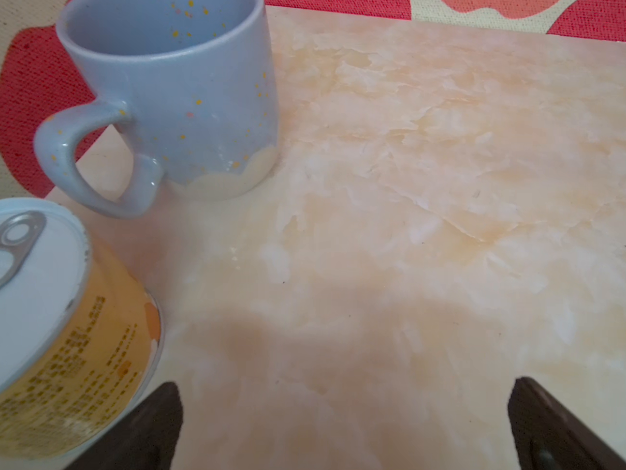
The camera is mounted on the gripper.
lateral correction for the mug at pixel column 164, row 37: left
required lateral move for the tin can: left
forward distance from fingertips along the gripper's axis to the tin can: 0.3 inches
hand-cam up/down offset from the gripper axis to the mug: up by 3.5 inches
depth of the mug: 7.5 inches
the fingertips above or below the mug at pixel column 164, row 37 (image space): below
